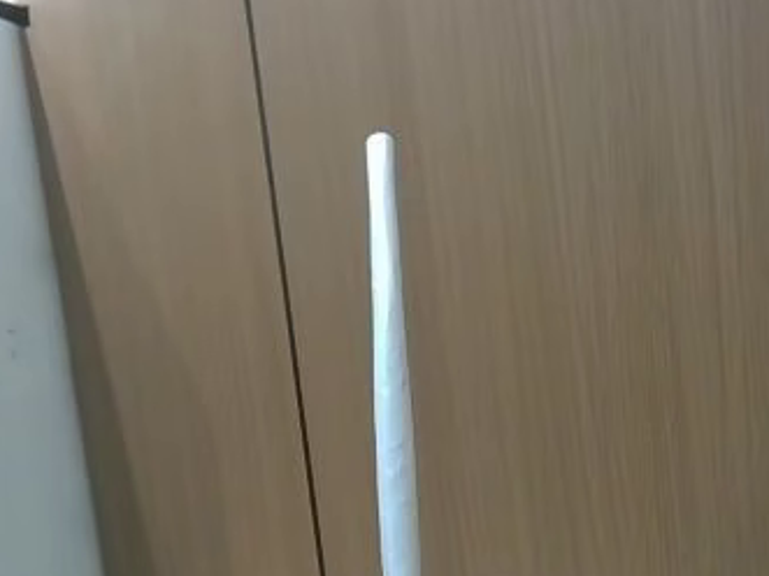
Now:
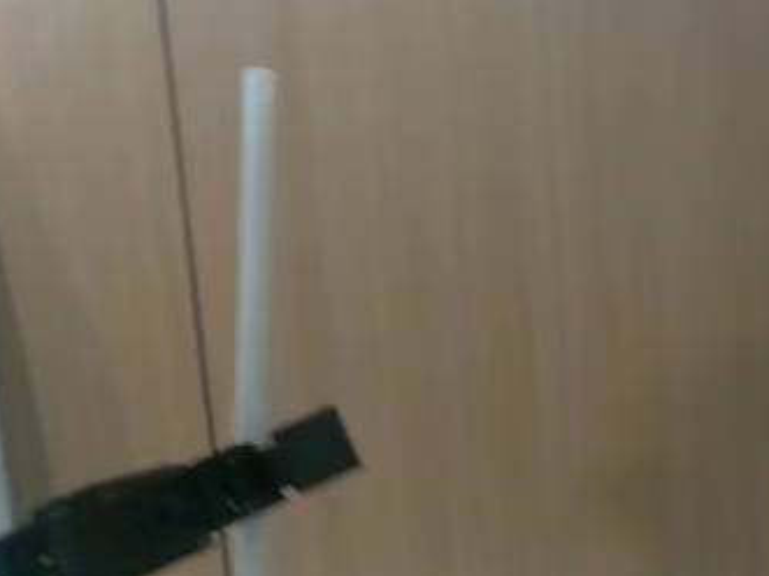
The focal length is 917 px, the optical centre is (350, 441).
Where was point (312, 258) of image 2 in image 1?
[423, 282]
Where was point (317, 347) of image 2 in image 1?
[428, 379]
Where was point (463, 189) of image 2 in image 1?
[603, 200]
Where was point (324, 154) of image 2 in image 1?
[435, 166]
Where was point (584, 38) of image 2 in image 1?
[757, 18]
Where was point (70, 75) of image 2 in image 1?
[153, 93]
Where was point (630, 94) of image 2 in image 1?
out of view
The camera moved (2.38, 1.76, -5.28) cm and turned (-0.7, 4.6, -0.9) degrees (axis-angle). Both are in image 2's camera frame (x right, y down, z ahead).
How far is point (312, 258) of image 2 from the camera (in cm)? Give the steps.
In image 1: (423, 282)
Lens distortion: small
With the camera's turn undone = (423, 282) rotated by (0.7, -4.6, 0.9) degrees = (352, 272)
Parallax in x = 352 − 312 = 40 px
Pixels from centre = 352 − 350 = 2 px
Depth = (focal length × move right − pixels from centre × move ahead) / parallax = (917 × 2.38 − 2 × (-5.28)) / 40 = (2182.46 − (-10.56)) / 40 = 2193.02 / 40 = 54.8 cm
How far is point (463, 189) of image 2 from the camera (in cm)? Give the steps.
In image 1: (603, 200)
Lens distortion: small
With the camera's turn undone = (603, 200) rotated by (0.7, -4.6, 0.9) degrees = (530, 196)
Parallax in x = 530 − 463 = 67 px
Pixels from centre = 530 − 350 = 180 px
Depth = (focal length × move right − pixels from centre × move ahead) / parallax = (917 × 2.38 − 180 × (-5.28)) / 67 = (2182.46 − (-950.4)) / 67 = 3132.86 / 67 = 46.8 cm
